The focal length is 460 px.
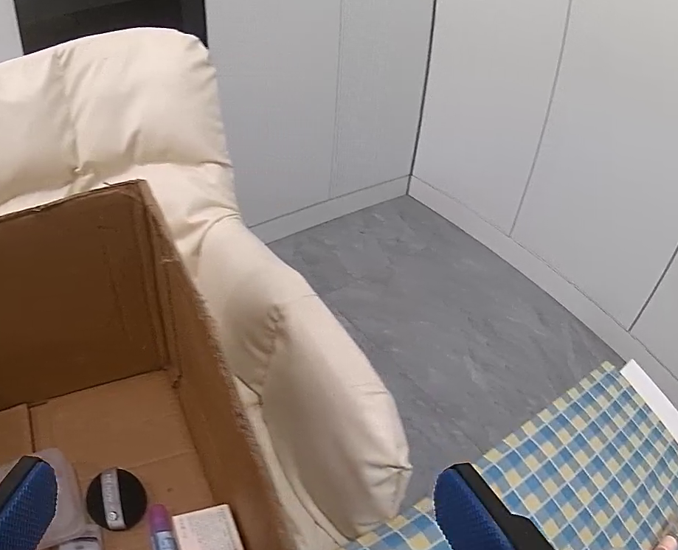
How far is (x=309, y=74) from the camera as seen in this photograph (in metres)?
1.077

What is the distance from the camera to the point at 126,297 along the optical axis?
0.349 meters

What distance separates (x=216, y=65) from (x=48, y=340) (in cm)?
77.0

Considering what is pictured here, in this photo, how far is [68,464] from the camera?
30.6 cm

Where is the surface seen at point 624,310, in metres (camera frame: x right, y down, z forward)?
(0.813, 0.068, 1.095)

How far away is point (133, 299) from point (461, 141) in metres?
1.240

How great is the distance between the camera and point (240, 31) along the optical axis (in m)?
0.885

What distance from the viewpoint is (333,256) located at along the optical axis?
1.295 m

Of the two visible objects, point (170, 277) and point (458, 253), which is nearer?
point (170, 277)

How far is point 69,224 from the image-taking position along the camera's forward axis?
0.928 feet

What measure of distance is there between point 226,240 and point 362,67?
929 mm

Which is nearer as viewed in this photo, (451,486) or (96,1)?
(451,486)

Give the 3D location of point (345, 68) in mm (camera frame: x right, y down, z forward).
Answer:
(40, -555, 1141)

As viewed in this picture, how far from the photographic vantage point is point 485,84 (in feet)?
3.965

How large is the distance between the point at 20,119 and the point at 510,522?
21.44 inches

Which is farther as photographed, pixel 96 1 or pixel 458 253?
pixel 458 253

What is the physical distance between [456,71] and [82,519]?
1.403 meters

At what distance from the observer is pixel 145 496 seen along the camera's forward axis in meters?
0.315

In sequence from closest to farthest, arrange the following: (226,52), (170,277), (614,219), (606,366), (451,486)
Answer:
1. (451,486)
2. (170,277)
3. (606,366)
4. (226,52)
5. (614,219)

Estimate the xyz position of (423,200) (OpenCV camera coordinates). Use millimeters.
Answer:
(303, -264, 1588)

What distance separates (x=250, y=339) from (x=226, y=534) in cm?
17.8

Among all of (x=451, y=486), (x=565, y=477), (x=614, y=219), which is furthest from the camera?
(x=614, y=219)

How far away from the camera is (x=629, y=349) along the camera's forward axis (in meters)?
1.105
